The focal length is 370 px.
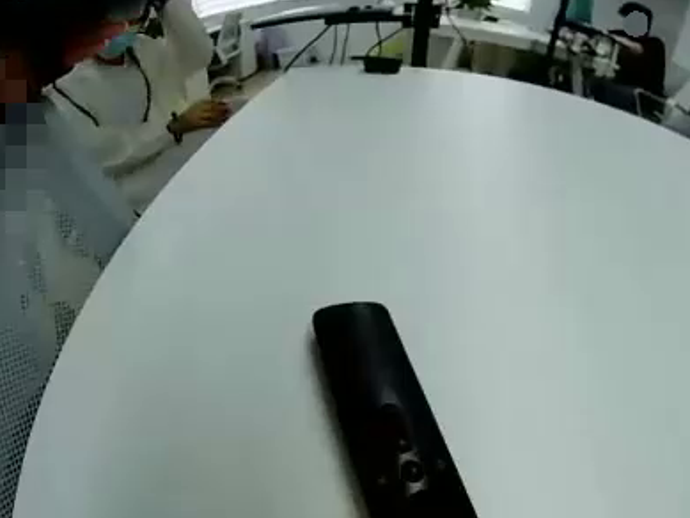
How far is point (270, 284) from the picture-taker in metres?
0.22

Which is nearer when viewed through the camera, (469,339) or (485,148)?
(469,339)

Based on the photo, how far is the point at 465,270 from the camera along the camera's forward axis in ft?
0.73

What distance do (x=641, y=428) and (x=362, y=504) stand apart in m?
0.15

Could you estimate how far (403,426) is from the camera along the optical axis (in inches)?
4.91

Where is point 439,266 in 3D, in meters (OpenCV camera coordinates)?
(0.057, 0.004, 0.225)

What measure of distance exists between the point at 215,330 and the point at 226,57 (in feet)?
13.24

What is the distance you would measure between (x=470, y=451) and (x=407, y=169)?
239 mm

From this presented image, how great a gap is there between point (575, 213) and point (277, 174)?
254 mm

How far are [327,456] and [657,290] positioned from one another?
25.2 cm

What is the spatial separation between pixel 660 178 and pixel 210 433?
52.8 centimetres

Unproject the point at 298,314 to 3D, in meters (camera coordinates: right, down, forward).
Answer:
(-0.026, 0.030, 0.205)

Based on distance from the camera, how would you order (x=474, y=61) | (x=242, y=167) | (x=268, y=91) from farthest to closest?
1. (x=474, y=61)
2. (x=268, y=91)
3. (x=242, y=167)

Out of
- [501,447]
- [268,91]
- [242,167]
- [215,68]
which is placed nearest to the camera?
[501,447]

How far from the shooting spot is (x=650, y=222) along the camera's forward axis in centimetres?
26.6

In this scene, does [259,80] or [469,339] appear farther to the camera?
[259,80]

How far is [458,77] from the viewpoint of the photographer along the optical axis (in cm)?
57.0

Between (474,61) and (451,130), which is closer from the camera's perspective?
(451,130)

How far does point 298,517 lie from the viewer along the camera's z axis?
0.13m

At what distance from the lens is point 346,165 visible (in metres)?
0.33

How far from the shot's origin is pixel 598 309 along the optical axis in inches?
7.60

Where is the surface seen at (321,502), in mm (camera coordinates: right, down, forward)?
(-14, 98, 130)

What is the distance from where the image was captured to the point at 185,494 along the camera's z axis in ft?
0.45
